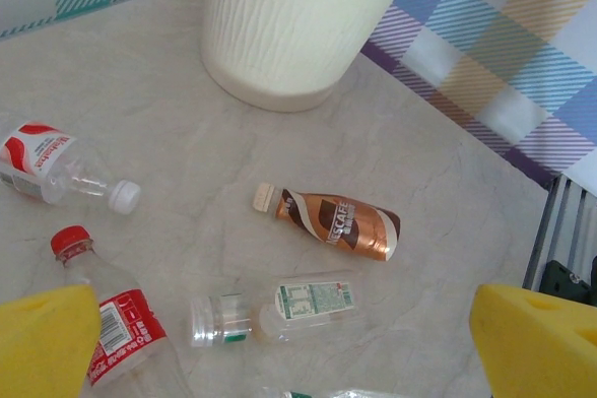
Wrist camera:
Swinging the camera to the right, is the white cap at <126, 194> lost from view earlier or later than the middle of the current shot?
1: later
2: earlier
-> 2
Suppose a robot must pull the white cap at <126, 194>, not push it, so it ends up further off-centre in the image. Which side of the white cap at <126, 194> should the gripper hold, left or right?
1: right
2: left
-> 2
